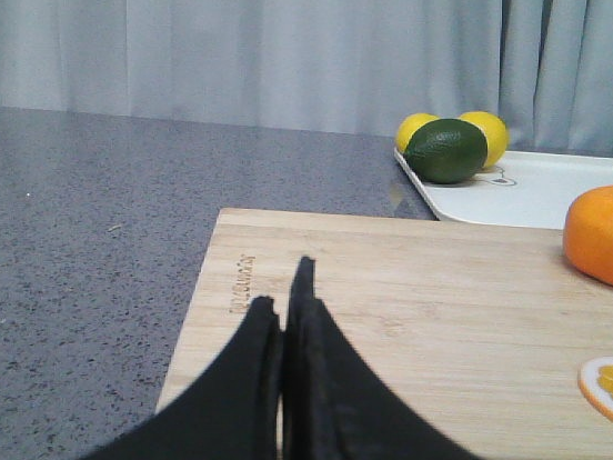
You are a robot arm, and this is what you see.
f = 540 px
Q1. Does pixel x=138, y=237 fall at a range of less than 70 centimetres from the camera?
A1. Yes

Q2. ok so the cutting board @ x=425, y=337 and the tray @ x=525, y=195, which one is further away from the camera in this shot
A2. The tray

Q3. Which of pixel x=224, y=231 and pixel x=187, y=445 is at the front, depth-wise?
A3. Pixel x=187, y=445

